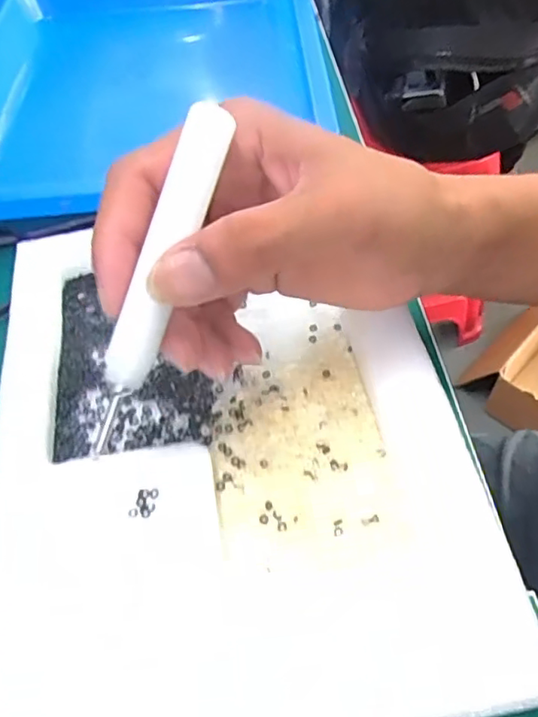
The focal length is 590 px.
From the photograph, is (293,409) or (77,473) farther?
(293,409)

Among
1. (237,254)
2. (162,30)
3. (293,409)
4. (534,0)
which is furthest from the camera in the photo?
(534,0)

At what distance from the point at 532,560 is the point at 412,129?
1.762 feet

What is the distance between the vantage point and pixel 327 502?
0.23 m

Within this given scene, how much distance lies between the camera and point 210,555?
0.21 metres

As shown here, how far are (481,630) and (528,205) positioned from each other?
0.545 feet

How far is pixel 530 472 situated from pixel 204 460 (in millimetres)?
334

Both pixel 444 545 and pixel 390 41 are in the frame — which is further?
pixel 390 41

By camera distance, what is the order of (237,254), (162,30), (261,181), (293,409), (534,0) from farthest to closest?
(534,0) > (162,30) > (293,409) > (261,181) > (237,254)

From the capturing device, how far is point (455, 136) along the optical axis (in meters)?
0.75

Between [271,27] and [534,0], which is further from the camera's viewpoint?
[534,0]

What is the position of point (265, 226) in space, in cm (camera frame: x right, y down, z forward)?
(-0.1, -4.0, 17.8)

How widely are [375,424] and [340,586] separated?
0.07 m

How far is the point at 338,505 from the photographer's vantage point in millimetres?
231

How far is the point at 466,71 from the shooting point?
27.32 inches

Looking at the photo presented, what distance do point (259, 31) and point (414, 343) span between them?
0.46m

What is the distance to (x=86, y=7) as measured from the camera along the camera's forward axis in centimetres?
54.6

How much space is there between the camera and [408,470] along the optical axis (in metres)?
0.24

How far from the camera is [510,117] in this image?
2.446 ft

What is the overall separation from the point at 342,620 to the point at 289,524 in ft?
0.13

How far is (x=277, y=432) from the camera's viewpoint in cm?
25.1

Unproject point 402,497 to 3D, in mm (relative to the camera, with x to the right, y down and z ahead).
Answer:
(53, 55, 231)

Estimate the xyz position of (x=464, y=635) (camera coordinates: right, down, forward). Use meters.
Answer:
(0.065, 0.092, 0.194)
